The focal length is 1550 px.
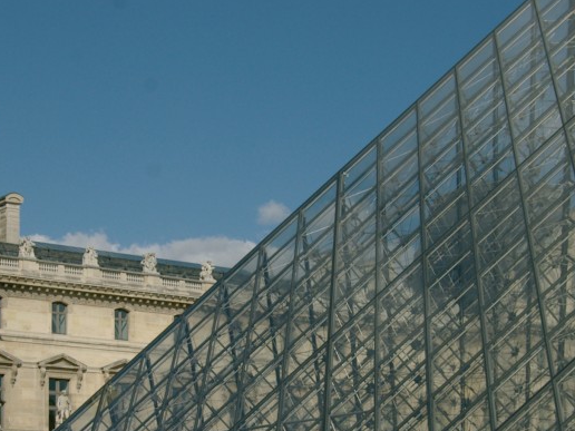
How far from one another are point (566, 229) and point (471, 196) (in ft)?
9.48

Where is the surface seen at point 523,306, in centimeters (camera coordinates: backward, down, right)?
(-2040, 120, 307)

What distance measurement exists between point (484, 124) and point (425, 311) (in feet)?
14.3

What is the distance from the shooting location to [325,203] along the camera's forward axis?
1092 inches

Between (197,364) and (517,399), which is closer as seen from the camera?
(517,399)

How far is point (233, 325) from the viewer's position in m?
27.4

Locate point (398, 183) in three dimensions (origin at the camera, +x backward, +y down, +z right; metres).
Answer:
(-26.13, -0.53, 1.85)

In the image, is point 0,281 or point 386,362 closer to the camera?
point 386,362

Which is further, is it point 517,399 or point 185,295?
point 185,295

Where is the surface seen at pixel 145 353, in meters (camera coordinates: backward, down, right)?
(-29.07, 2.60, -2.68)

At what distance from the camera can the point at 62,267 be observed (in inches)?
2276

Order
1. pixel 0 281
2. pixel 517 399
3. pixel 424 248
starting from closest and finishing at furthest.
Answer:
pixel 517 399 < pixel 424 248 < pixel 0 281

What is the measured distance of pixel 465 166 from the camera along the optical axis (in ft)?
80.6

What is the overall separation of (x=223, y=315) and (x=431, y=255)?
6.00 m

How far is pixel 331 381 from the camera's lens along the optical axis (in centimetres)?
2304

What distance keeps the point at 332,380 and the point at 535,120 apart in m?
5.08

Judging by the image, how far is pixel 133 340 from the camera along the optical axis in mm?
59240

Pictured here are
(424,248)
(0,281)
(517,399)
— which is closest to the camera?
(517,399)

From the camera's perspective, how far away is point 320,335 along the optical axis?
24.5m

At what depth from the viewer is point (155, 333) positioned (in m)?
59.4

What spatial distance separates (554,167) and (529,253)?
1812 mm

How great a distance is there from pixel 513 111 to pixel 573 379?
23.6ft

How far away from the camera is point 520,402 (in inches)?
752
